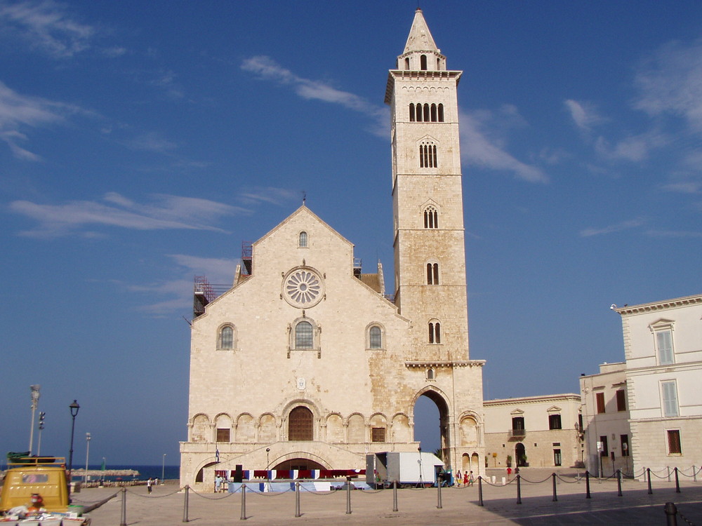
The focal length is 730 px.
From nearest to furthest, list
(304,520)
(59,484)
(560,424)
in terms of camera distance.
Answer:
(59,484), (304,520), (560,424)

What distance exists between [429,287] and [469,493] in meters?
16.9

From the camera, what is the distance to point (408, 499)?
30203 mm

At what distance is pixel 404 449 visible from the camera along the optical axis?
4500 cm

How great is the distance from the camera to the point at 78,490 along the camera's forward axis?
43.6 m

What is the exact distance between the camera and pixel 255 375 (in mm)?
45562

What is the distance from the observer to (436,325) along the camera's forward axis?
4781 cm

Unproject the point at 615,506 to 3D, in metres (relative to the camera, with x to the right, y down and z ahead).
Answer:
(8.75, 8.08, 24.03)

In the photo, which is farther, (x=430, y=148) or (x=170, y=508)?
(x=430, y=148)

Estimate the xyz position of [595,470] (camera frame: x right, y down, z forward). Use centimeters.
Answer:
(1742, 1477, 5169)

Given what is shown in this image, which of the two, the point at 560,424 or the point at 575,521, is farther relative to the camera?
the point at 560,424

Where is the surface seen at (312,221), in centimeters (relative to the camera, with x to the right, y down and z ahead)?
(-256, -274, 4847)

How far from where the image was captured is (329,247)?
48.2 meters

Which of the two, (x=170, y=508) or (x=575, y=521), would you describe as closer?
(x=575, y=521)

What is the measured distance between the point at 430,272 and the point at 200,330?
51.0 ft

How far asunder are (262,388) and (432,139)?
20.8 metres

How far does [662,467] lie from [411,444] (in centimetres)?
1434

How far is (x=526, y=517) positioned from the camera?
70.4 ft

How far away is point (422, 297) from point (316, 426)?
10911 mm

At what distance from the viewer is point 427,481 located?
3944 cm

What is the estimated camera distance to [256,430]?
4478cm

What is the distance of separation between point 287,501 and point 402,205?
23.7 metres

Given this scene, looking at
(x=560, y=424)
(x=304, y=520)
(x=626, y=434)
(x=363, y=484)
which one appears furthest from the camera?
(x=560, y=424)
